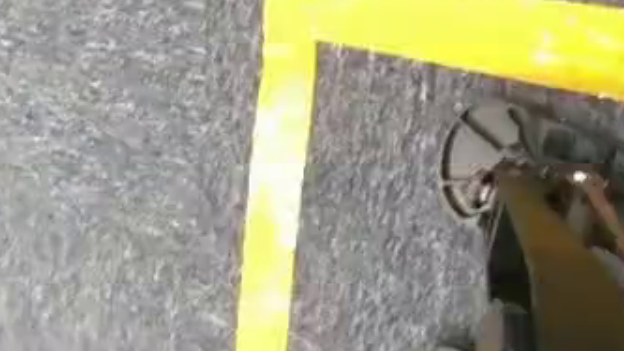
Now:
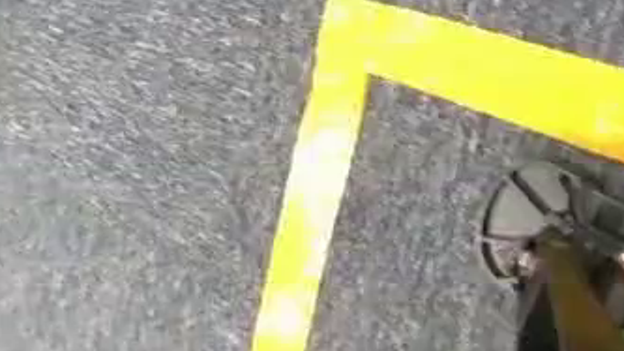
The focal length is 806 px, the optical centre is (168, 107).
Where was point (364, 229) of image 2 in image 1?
[330, 193]
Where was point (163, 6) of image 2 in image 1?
[109, 4]
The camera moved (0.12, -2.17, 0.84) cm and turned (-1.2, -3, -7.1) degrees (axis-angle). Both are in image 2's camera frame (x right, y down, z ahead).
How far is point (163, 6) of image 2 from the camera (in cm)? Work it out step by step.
In image 1: (109, 4)
Lens distortion: small
Without the rotation = (109, 4) rotated by (1.2, 3, 7.1) degrees = (165, -17)
Shift in y = -17 - 6 = -23 px
Pixels from centre = -17 - 107 = -124 px
Depth = (focal length × move down - pixels from centre × move ahead) / shift = (806 × (-2.17) - (-124) × 0.84) / (-23) = (-1749.02 - (-104.16)) / (-23) = -1644.86 / (-23) = 71.5 cm
